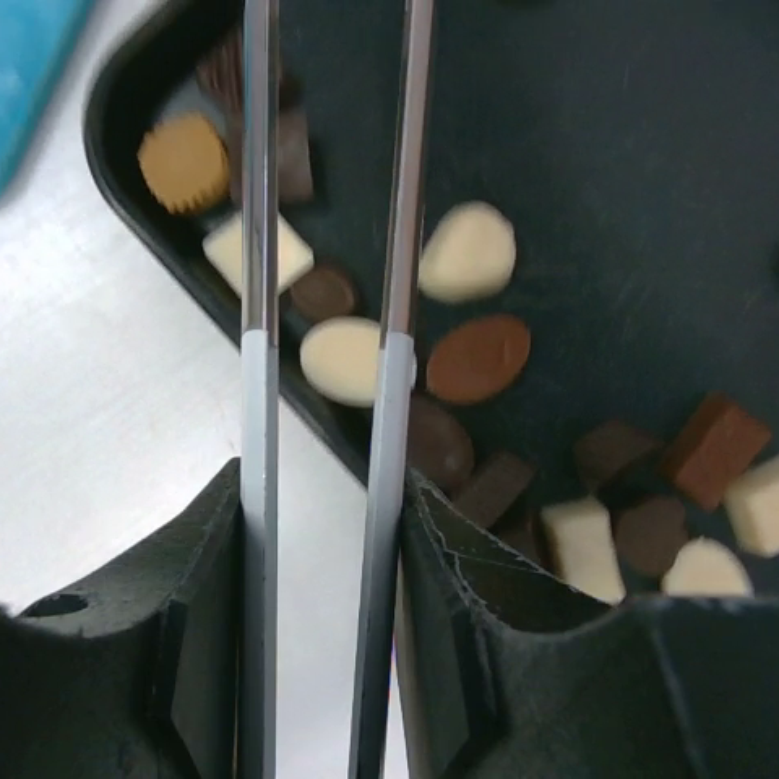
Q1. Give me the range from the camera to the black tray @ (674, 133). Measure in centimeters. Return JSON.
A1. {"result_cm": 24.1}

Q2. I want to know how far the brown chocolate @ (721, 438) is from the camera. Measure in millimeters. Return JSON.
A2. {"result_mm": 235}

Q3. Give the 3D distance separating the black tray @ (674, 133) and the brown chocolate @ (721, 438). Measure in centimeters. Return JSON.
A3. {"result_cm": 10.6}

